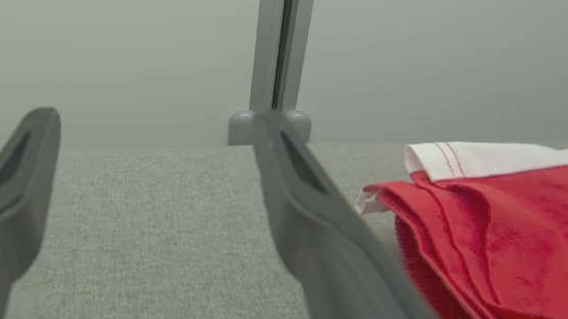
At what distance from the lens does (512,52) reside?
2.348 ft

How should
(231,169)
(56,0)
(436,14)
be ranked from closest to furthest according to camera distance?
(231,169) < (56,0) < (436,14)

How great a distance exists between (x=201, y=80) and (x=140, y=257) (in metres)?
0.41

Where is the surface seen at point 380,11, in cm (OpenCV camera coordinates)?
(11.8, -18.3, 64.0)

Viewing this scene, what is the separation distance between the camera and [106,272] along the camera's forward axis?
244 millimetres

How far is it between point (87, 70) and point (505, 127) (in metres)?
0.58

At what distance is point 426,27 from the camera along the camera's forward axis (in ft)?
2.19

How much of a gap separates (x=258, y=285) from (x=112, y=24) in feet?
1.39

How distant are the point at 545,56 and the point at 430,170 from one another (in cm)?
57.3

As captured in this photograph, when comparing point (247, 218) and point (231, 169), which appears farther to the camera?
point (231, 169)

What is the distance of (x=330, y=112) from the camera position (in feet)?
2.32

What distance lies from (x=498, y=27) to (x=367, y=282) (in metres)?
0.70

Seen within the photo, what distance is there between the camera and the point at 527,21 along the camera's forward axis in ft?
2.27

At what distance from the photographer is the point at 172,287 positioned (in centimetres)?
24.2

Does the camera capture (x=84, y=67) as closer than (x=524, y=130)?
Yes

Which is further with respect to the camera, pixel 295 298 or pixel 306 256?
pixel 295 298

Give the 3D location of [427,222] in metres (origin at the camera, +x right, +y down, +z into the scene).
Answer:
(0.053, 0.023, 0.213)

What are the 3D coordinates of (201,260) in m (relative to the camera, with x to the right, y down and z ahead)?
(-0.042, 0.051, 0.261)

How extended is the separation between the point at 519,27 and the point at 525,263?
564mm

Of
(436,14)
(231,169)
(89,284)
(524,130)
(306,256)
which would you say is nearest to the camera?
(306,256)

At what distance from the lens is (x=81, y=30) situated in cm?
55.6

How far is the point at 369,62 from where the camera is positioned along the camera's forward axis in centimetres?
67.8

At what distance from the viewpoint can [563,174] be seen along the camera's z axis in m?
0.25
